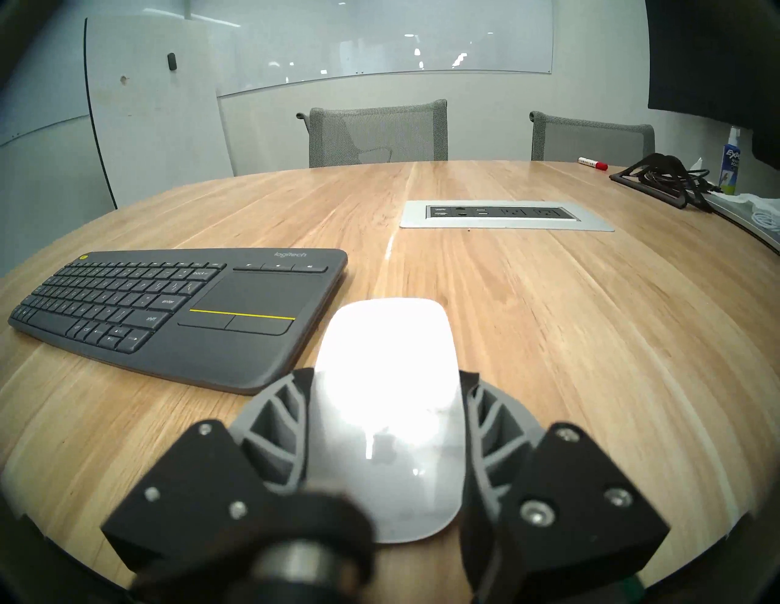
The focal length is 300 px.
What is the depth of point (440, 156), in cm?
91.2
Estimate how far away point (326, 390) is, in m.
0.102
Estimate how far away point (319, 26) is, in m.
1.939
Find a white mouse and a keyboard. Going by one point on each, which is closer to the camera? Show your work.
White mouse: pixel (385, 409), depth ≈ 9.5 cm
Keyboard: pixel (223, 319), depth ≈ 17.1 cm
Comparison: 9.5 < 17.1
Closer to the camera: white mouse
